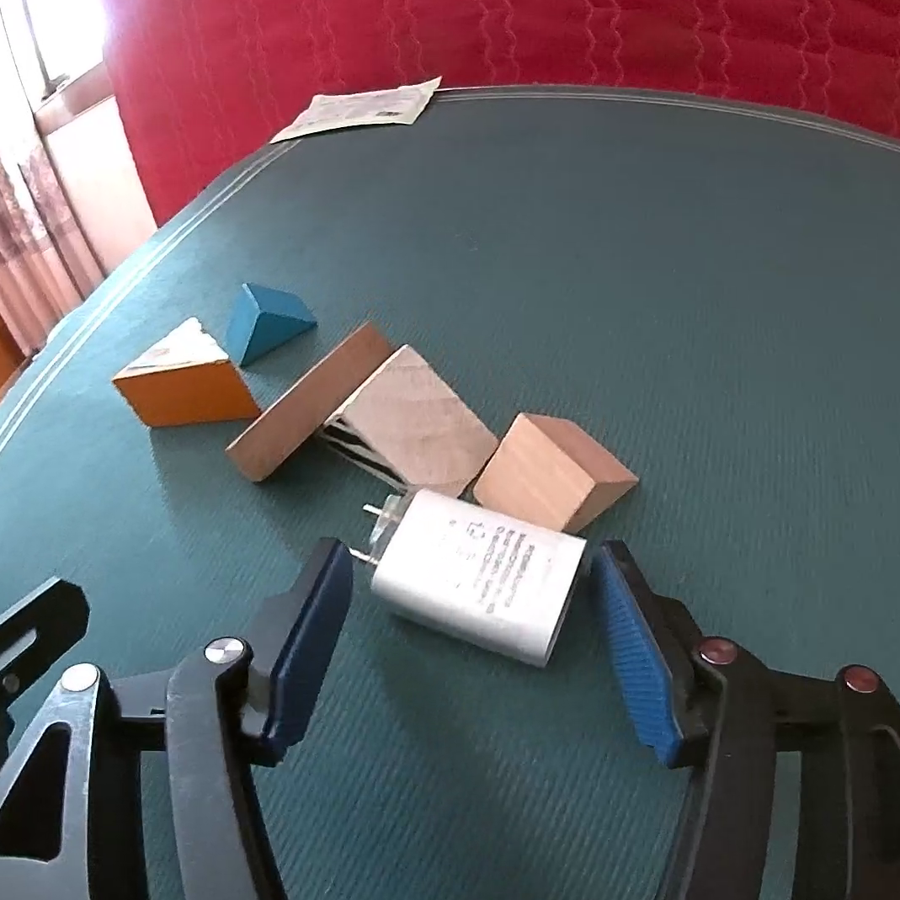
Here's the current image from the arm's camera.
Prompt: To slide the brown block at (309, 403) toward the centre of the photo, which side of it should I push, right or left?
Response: left

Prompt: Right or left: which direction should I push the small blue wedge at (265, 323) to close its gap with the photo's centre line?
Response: right

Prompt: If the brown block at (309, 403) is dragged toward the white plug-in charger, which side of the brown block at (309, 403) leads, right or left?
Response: right

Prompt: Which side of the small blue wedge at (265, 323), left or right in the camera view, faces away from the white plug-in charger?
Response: left

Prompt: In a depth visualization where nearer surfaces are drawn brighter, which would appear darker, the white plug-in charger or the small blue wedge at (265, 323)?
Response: the small blue wedge

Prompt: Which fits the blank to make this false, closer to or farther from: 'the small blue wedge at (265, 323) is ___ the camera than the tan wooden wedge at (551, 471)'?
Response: closer to

